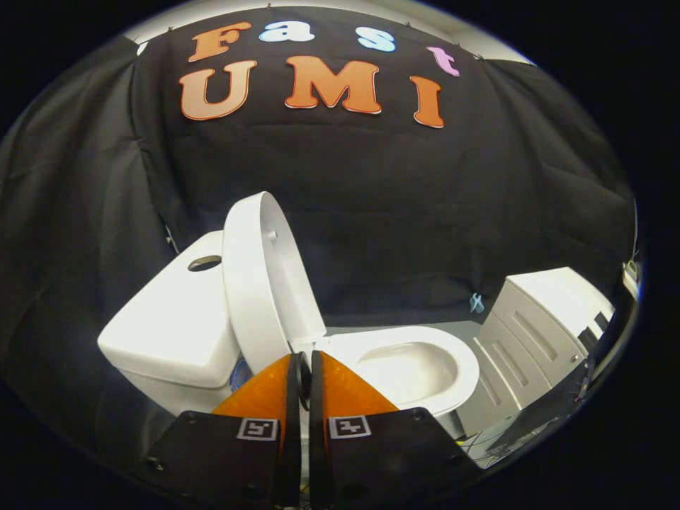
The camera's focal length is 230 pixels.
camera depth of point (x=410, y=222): 1062 millimetres
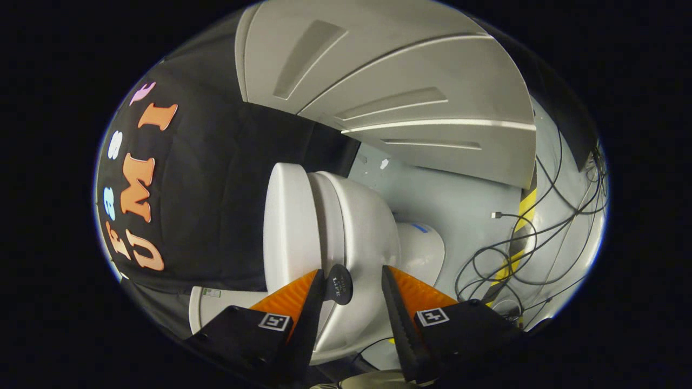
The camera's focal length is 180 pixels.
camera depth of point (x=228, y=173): 608 millimetres
